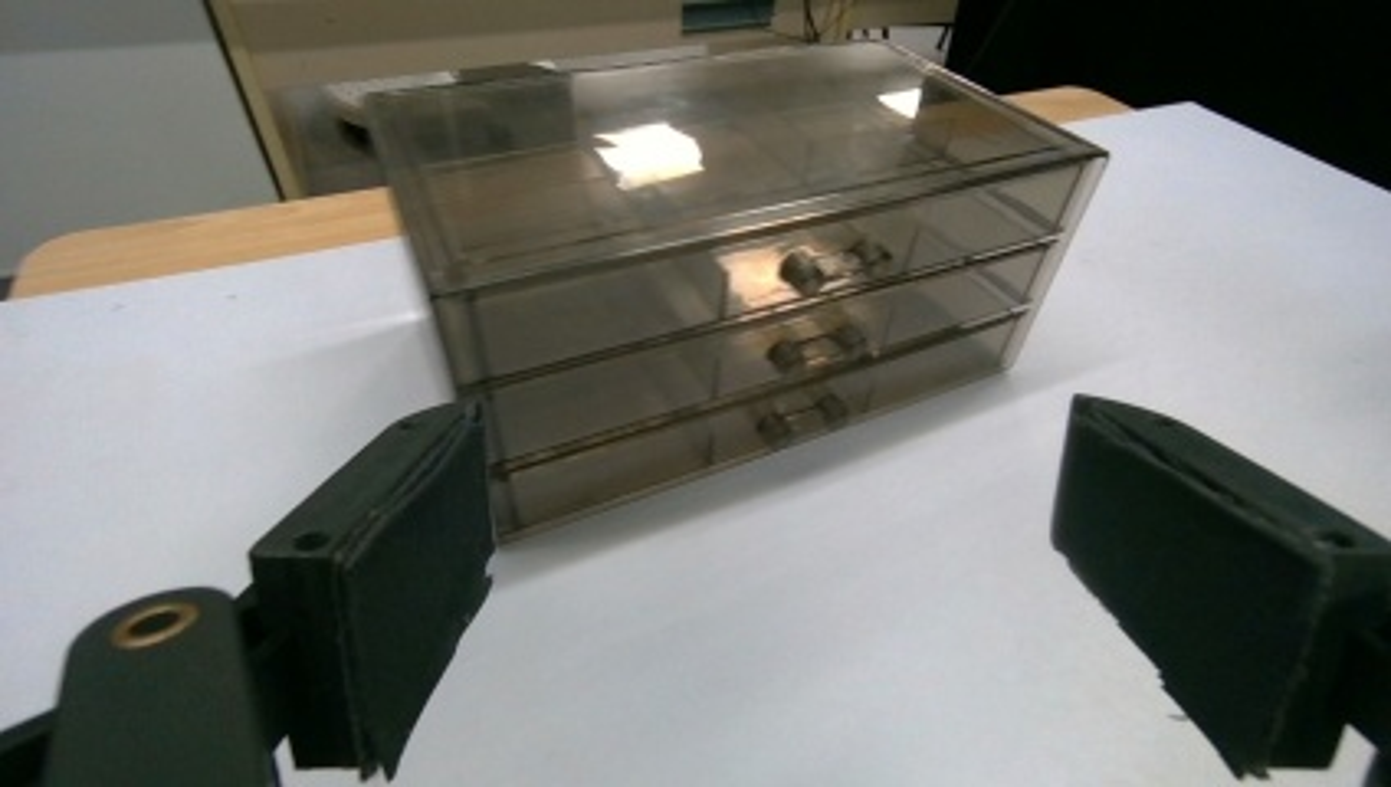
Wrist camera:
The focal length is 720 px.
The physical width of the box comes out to 16.1cm.
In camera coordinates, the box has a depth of 20.9cm.
